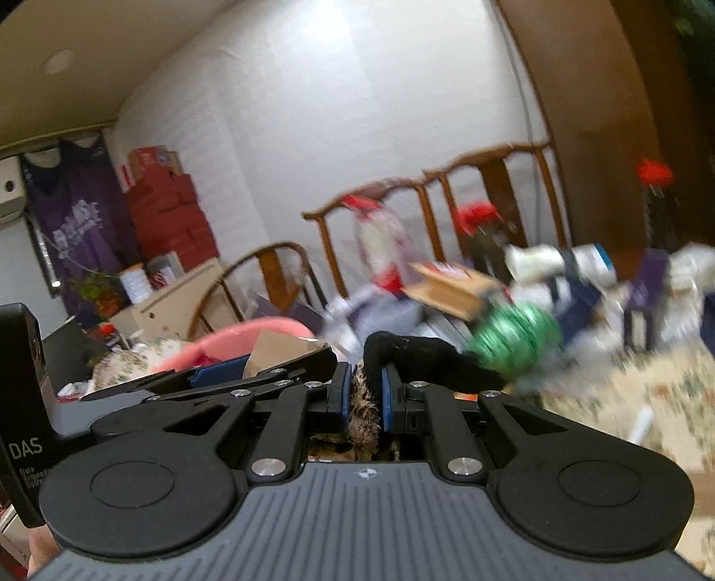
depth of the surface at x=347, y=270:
156.0 centimetres
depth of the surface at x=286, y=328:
44.7 centimetres
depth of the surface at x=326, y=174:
141.0 centimetres
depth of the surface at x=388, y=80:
118.0 centimetres
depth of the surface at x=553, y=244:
129.4 centimetres
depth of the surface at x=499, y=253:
48.6 centimetres
